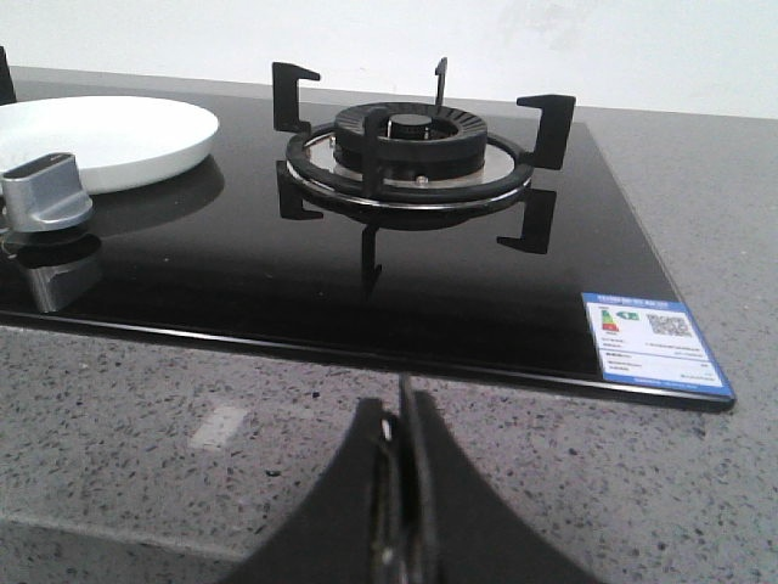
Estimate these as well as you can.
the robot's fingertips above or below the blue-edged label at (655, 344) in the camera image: Below
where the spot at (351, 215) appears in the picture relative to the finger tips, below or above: Above
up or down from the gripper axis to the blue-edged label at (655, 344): Down
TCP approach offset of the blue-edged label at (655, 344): 12.6 cm
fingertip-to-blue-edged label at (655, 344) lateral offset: Right: 10.8 cm
